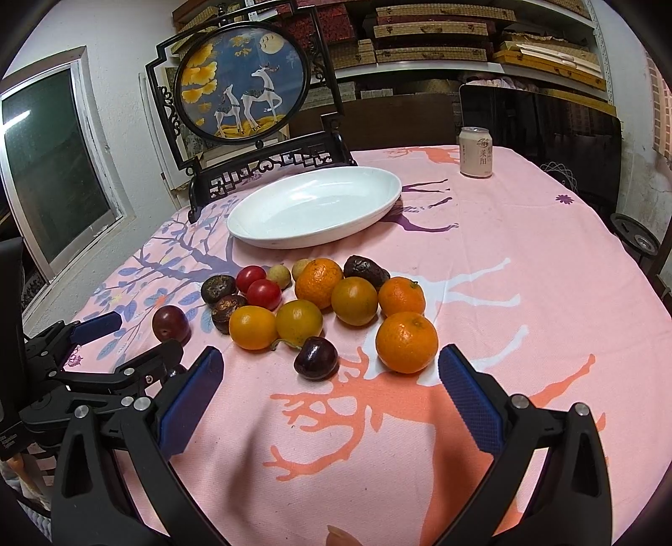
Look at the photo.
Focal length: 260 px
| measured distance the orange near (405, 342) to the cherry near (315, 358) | 5.9 cm |
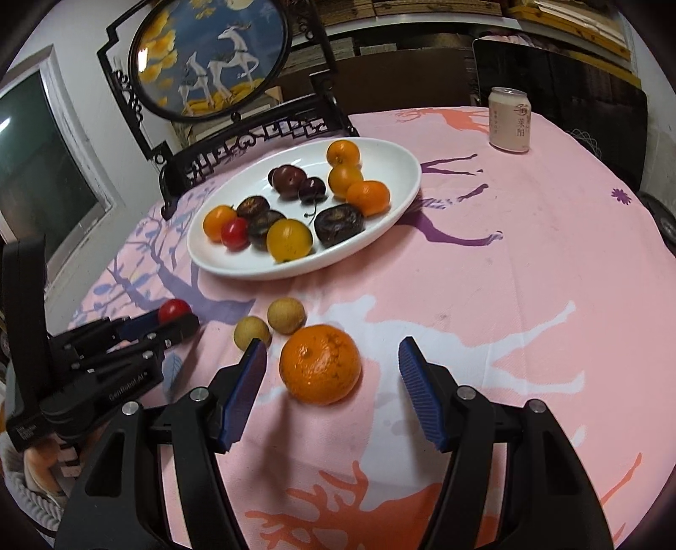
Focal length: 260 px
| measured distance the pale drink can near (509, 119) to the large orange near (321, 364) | 36.4 cm |
